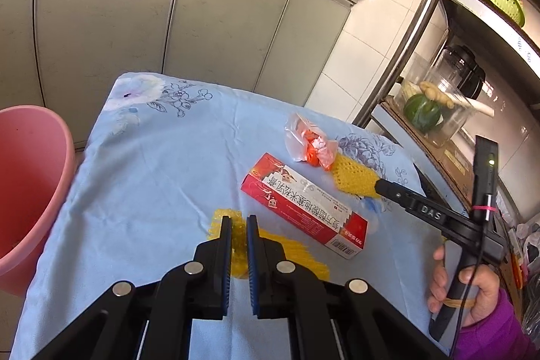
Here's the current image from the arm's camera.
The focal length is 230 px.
How about the orange plastic wrapper at pixel (308, 142), does it exceed 3 cm across? Yes or no?
yes
How far is the orange plastic wrapper at pixel (308, 142) from the blue flowered cloth at pixel (173, 148)? Answer in a sentence.
The 3D distance between the orange plastic wrapper at pixel (308, 142) and the blue flowered cloth at pixel (173, 148) comes to 15.5 cm.
Please tell me the depth of the blue flowered cloth at pixel (173, 148) as seen from the camera. Answer in a sentence.
From the viewpoint of this photo, the blue flowered cloth at pixel (173, 148) is 24.1 cm away.
